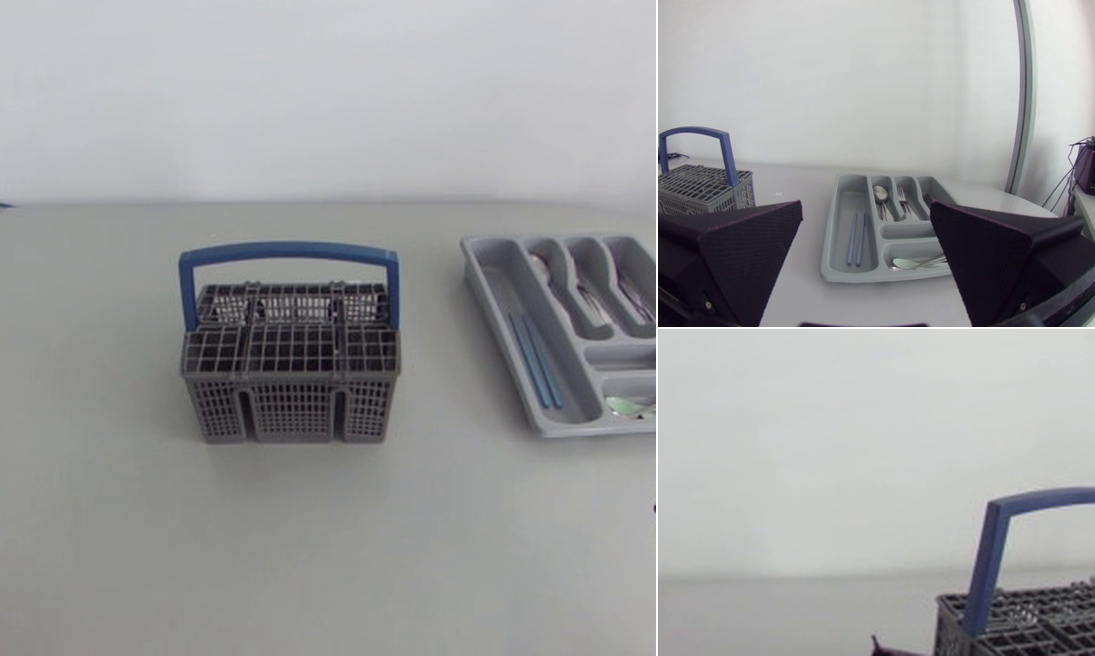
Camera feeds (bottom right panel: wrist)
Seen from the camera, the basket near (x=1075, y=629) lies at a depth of 0.320 m.
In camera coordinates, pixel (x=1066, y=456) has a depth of 0.933 m.
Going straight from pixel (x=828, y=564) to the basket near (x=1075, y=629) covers 0.554 m.
